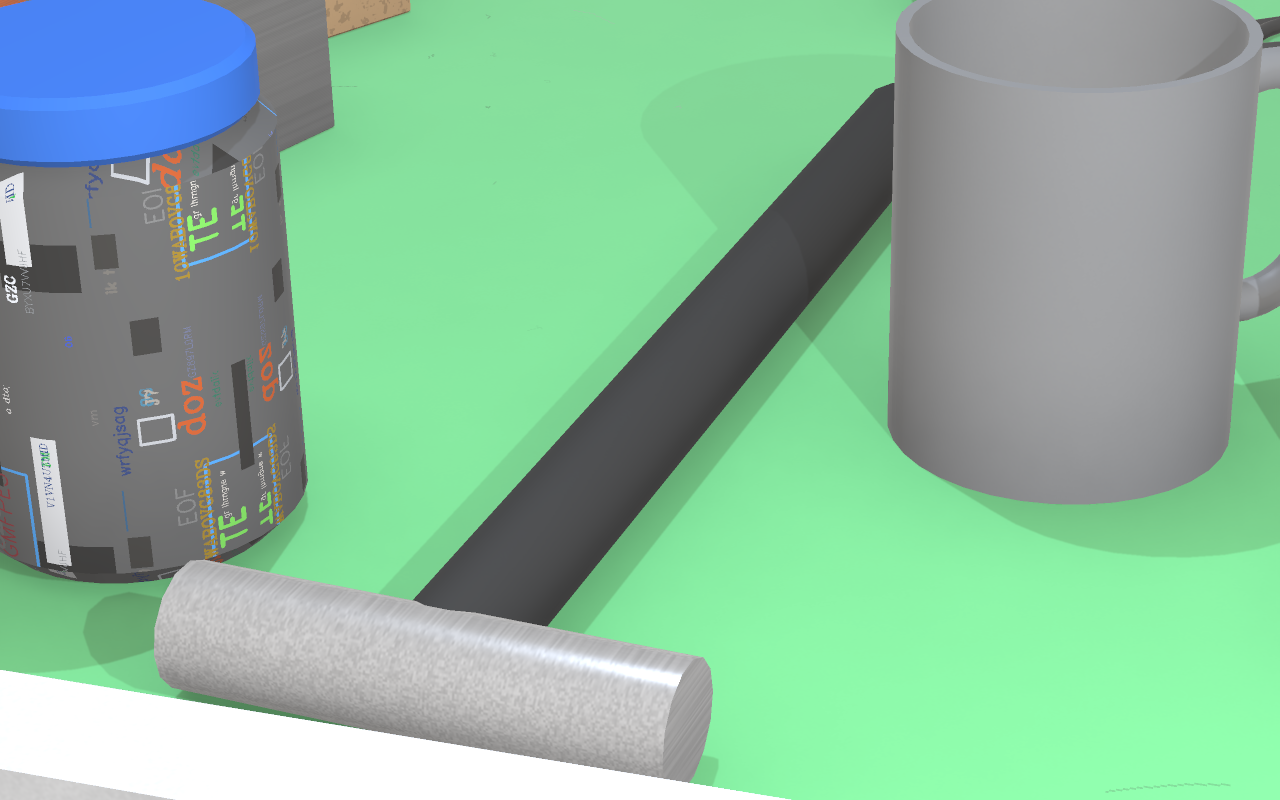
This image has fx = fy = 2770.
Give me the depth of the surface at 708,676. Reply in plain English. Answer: That's 53.7 centimetres.
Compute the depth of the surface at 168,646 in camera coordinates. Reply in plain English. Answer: Roughly 55.5 centimetres.
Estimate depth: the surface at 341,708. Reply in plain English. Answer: Roughly 54.5 centimetres from the viewpoint.
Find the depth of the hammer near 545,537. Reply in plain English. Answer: Looks like 57.6 centimetres.
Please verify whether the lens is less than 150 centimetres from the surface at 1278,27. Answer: Yes.
